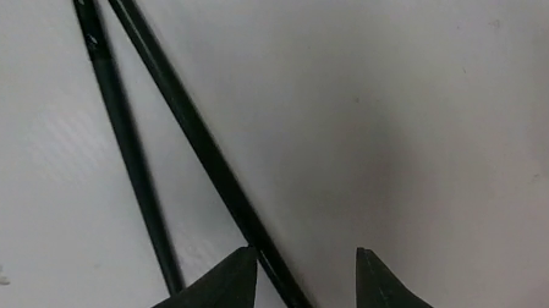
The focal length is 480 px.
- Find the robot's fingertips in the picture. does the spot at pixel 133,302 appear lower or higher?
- Lower.
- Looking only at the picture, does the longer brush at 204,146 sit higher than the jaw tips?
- Yes.
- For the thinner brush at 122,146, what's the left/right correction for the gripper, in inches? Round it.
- 2 inches left.
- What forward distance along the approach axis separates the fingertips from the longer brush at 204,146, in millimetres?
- 24 millimetres.
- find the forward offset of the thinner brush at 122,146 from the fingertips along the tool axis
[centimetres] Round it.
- 2 centimetres.
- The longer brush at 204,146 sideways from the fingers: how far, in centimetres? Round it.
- 3 centimetres left.
